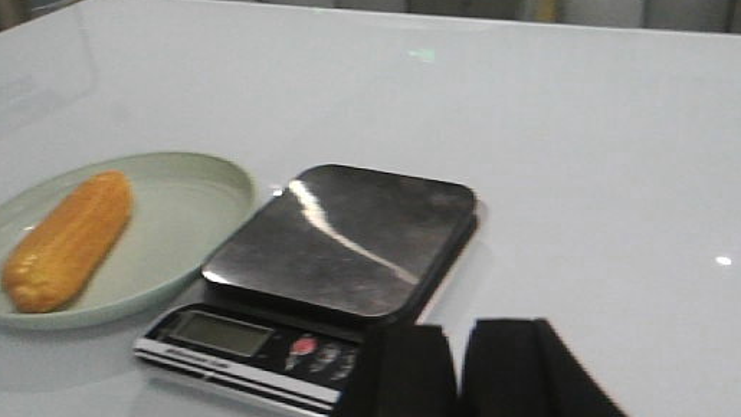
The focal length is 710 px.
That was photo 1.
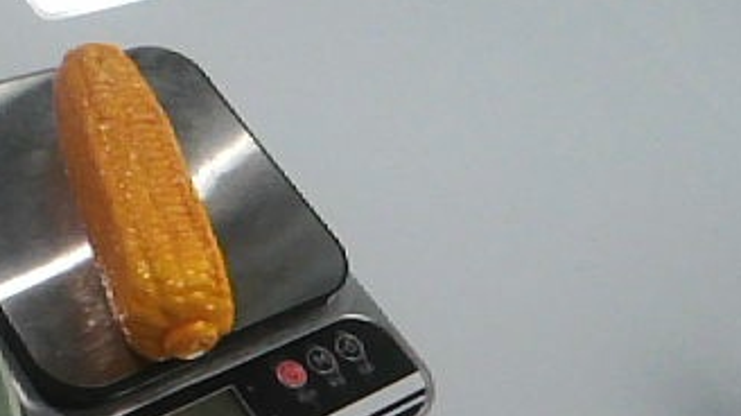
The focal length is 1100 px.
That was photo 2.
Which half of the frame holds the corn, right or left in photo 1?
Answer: left
